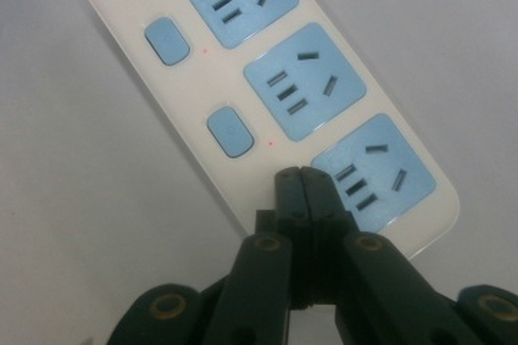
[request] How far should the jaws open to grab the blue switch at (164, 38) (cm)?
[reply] 1.1 centimetres
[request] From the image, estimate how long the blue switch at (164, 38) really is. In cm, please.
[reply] 1.9 centimetres
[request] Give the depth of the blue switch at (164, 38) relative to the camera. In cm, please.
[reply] 11.7 centimetres
